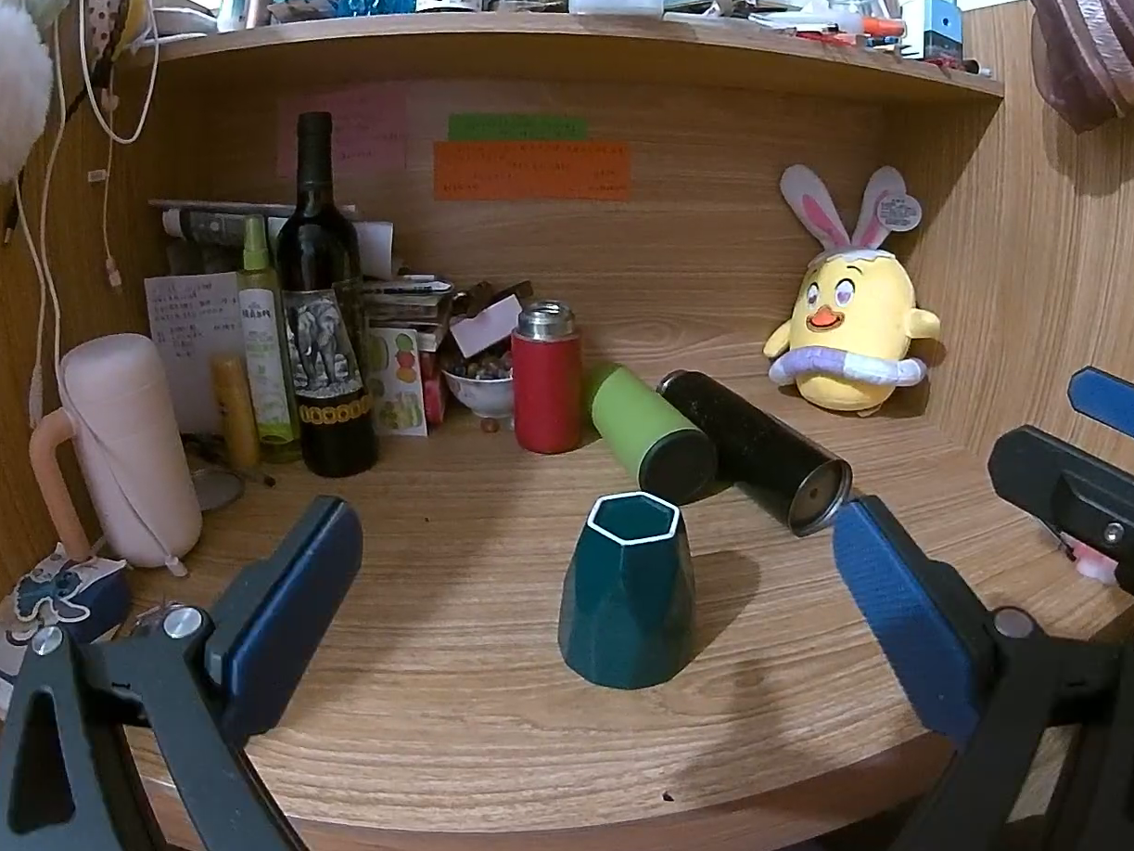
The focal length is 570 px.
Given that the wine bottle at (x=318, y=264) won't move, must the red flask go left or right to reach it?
left

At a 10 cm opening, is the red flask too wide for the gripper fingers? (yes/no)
no

